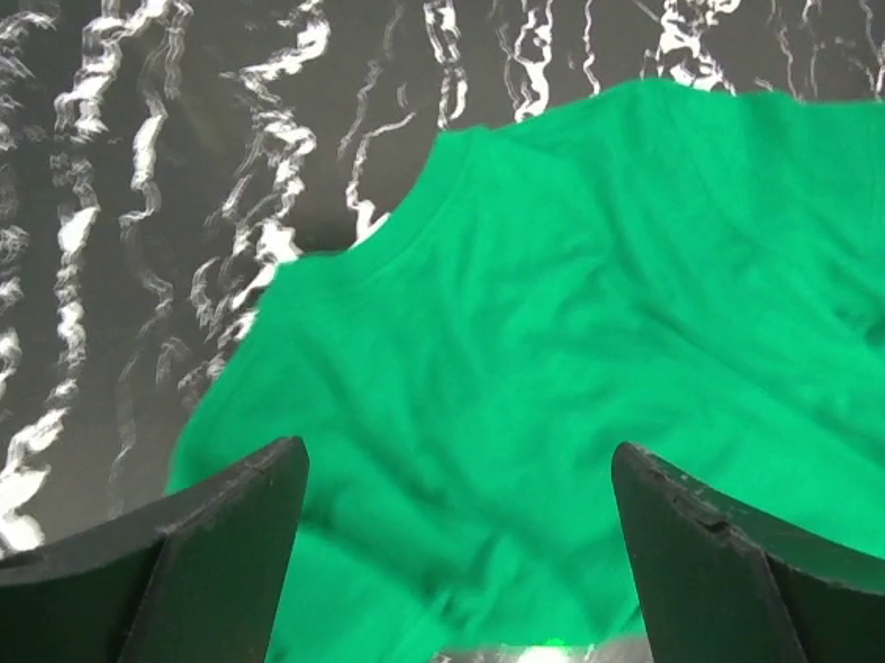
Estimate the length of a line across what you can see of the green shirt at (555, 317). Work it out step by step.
Actual span: about 32.1 cm
Endpoints: (514, 126), (624, 633)
Span in the image = sqrt((624 - 514)^2 + (633 - 126)^2) = 519 px
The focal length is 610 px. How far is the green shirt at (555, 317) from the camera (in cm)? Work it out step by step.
Distance from the camera = focal length * actual span / span in the image = 610 * 32.1 / 519 = 37.7 cm
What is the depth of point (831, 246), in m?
0.391
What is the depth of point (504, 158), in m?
0.388
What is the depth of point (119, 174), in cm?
37.8
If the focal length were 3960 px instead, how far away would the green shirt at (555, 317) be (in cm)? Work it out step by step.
Distance from the camera = focal length * actual span / span in the image = 3960 * 32.1 / 519 = 244.9 cm
